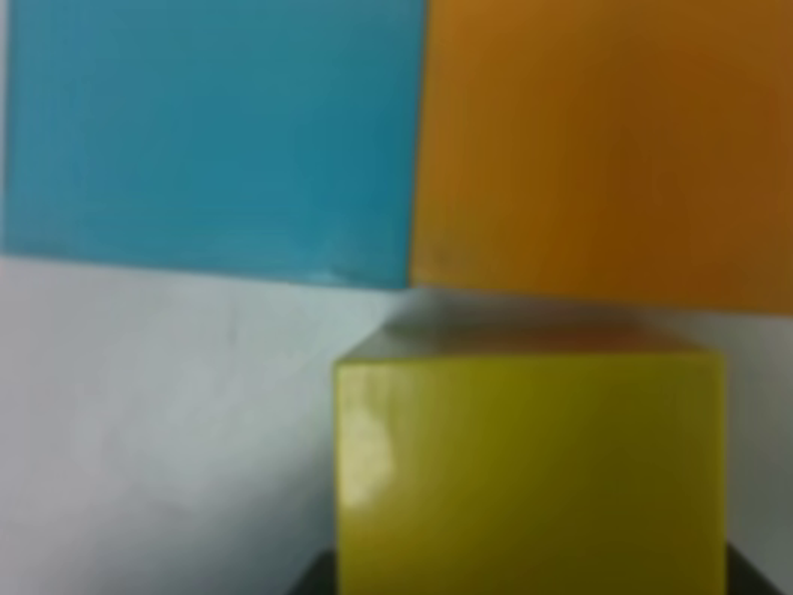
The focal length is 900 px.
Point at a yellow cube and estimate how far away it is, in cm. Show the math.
Position in the image: (532, 474)
Opposite edges: (340, 525), (724, 525)
Size in pixels = 724 - 340 = 384 px
True size ≈ 4.0 cm
Distance from the camera = focal length * true size / size in pixels = 900 * 4.0 / 384 = 9.4 cm
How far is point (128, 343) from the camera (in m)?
0.13
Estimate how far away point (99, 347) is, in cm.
12.8
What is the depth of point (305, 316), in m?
0.13
